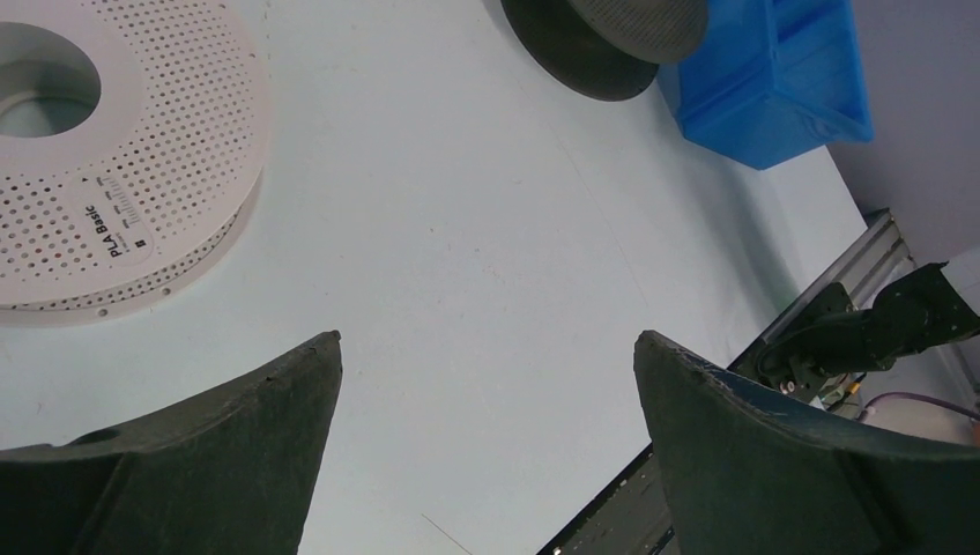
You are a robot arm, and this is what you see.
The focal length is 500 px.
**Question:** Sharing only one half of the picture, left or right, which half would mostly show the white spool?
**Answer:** left

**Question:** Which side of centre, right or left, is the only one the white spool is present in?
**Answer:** left

